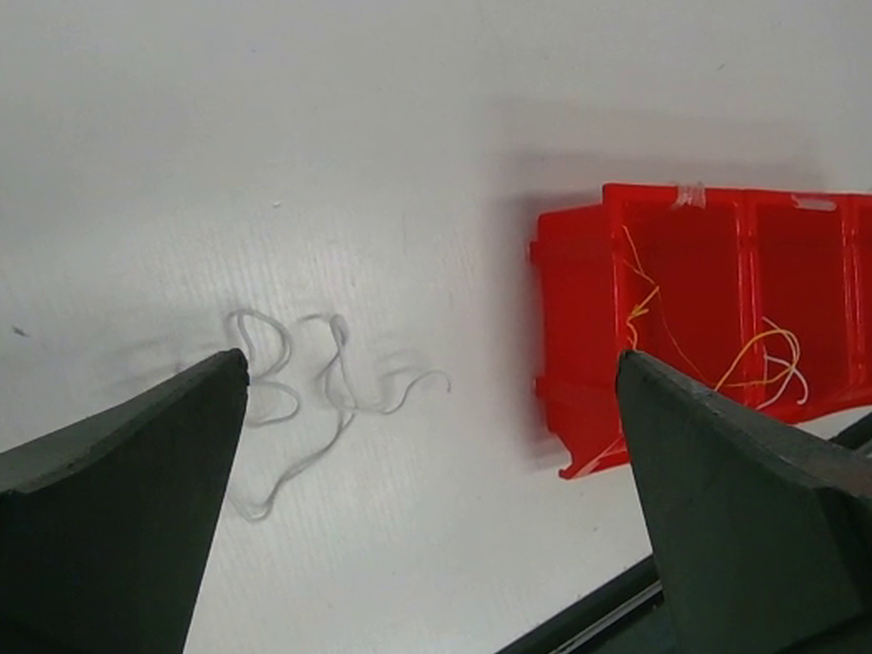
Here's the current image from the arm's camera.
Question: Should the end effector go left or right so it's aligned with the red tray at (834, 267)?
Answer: right

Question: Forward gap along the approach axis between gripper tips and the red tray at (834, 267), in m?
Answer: 0.238

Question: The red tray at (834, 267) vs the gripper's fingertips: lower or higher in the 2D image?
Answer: higher

